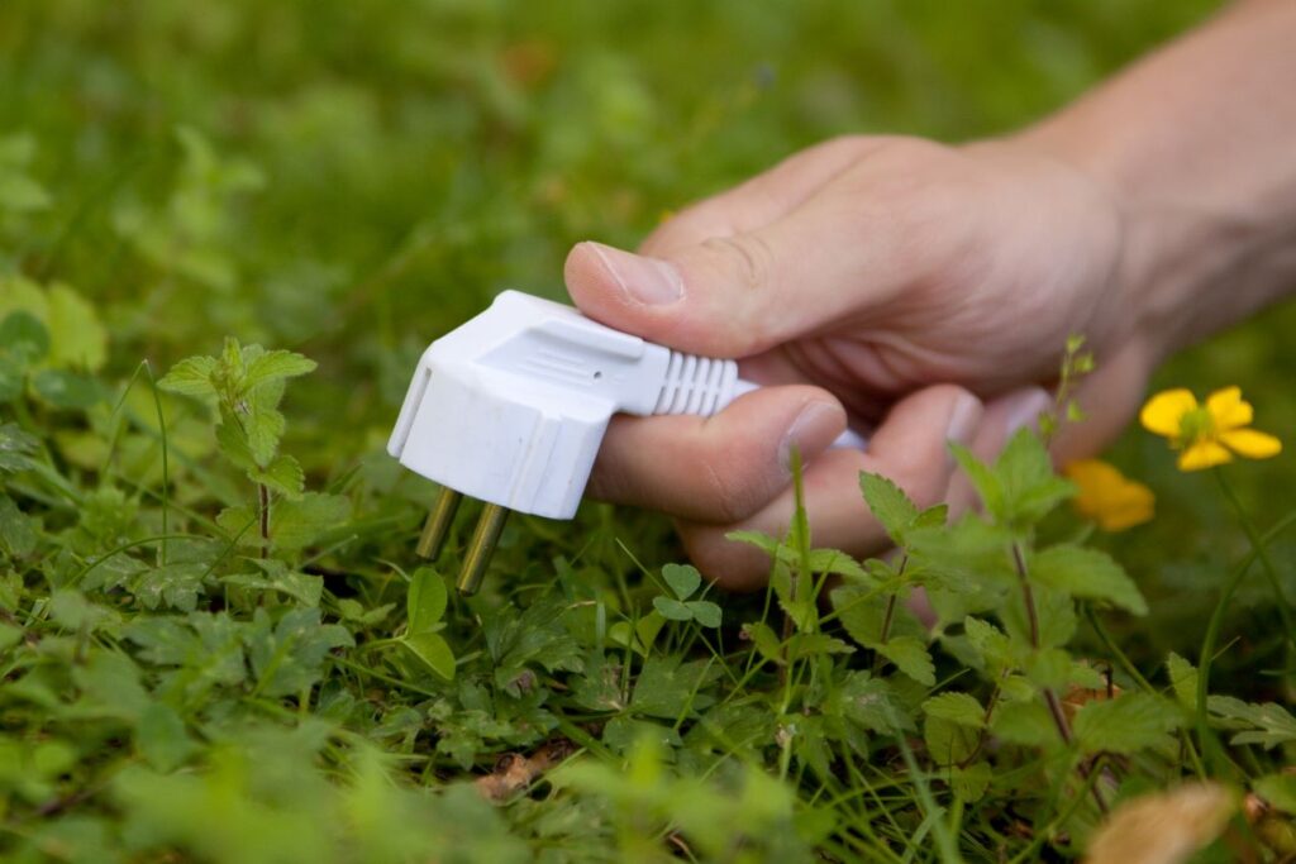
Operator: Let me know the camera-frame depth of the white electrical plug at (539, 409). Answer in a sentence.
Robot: The camera sees the white electrical plug at (539, 409) at a depth of 35.1 cm.
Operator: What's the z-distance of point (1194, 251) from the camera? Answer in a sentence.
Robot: In camera coordinates, point (1194, 251) has a depth of 50.4 cm.
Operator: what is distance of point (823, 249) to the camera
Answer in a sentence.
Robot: The distance from the camera to point (823, 249) is 40.3 cm.
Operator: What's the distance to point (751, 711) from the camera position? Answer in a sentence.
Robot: The camera is separated from point (751, 711) by 36.3 cm.
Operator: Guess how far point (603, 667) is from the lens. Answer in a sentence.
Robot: In this image, the depth of point (603, 667) is roughly 36.7 cm.
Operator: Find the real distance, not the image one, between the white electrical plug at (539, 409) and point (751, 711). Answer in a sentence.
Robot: From the white electrical plug at (539, 409) to point (751, 711) it is 6.8 cm.
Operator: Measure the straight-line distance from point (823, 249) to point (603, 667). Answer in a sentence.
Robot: A string stretched from point (823, 249) to point (603, 667) would measure 9.8 cm.
